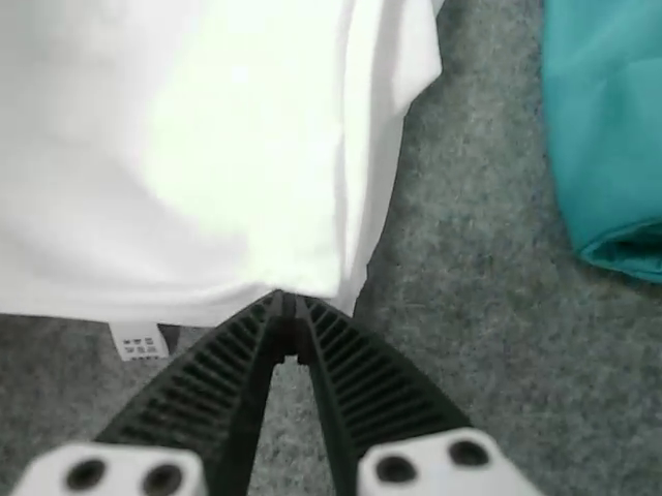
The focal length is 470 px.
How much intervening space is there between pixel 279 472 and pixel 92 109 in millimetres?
118

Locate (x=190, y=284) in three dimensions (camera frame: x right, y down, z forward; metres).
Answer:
(-0.037, 0.011, 0.127)

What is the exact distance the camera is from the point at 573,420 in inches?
4.97

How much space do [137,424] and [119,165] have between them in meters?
0.08

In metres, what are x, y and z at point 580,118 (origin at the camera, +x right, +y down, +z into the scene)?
(0.061, -0.030, 0.113)

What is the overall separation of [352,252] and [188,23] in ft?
0.27

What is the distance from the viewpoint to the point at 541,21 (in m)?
0.13

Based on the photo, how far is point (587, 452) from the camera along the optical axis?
12.6 centimetres

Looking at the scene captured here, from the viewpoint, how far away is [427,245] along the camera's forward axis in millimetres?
129

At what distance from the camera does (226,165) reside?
13.0 centimetres

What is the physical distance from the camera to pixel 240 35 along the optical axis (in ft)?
0.43

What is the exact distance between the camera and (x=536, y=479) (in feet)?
0.42

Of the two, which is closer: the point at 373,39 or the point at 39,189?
the point at 373,39

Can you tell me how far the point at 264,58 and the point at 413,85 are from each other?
42mm

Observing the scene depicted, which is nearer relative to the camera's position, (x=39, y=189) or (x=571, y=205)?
(x=571, y=205)

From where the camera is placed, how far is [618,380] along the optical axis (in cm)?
12.5

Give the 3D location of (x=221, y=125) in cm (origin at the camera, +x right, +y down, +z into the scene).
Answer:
(-2.9, -3.3, 13.2)

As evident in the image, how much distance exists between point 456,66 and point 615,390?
0.317 ft

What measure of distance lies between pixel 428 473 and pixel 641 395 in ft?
0.28

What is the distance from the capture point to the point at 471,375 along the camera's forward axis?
12.9 cm
